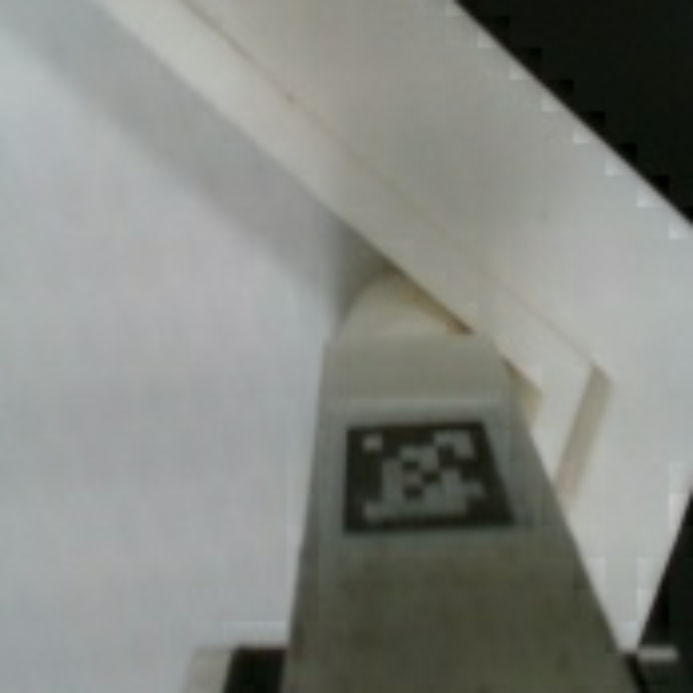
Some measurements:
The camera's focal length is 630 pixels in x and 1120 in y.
Distance between the point at column 460, row 81 and the point at column 623, row 531 please
(Unit: meters)
Answer:
about 0.056 metres
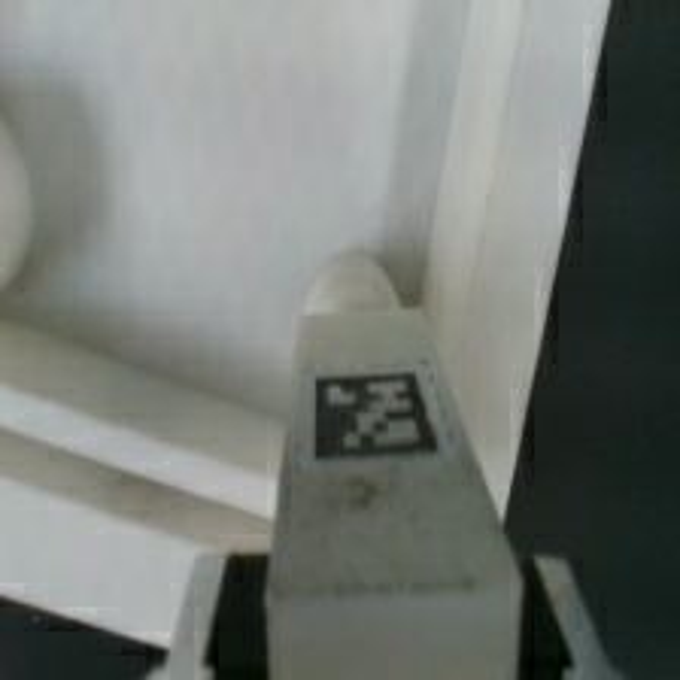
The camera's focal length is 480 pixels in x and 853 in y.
Distance between the point at column 639, row 629 and the point at column 359, row 77 please
(Unit: meters)
Answer:
about 0.150 metres
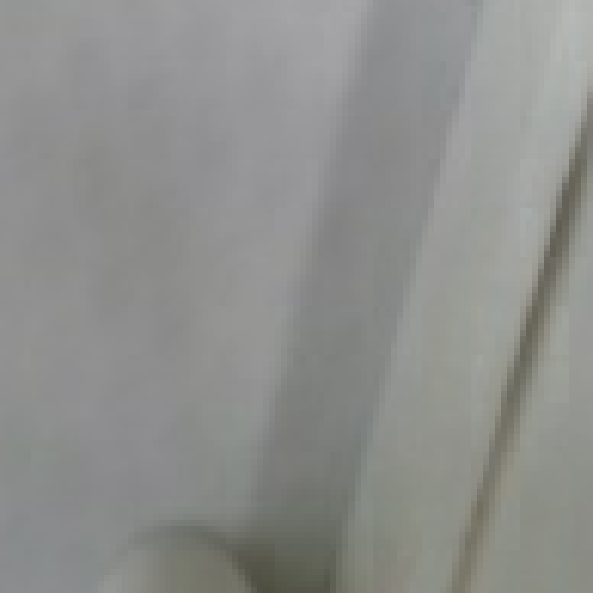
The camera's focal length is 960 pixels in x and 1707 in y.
Distance between the point at column 27, row 314 and the point at column 522, row 339 please
(Unit: meters)
Answer:
about 0.067 metres
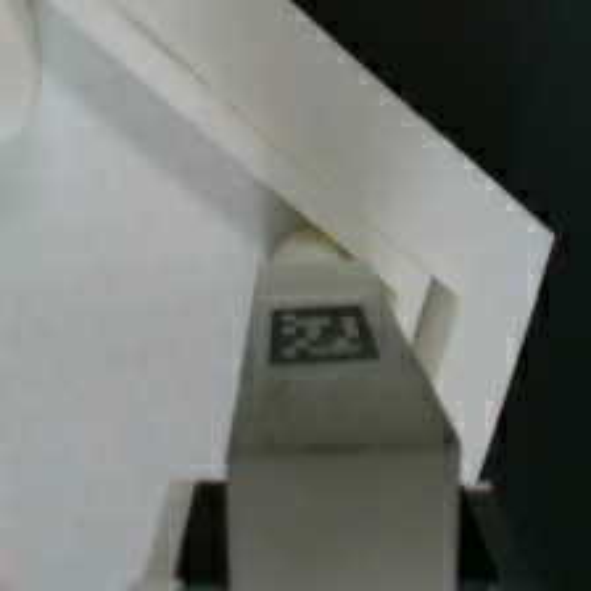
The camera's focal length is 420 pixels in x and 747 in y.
Distance between the point at column 193, row 143 and the point at column 54, row 283 please
(Unit: meters)
Answer:
about 0.055 metres
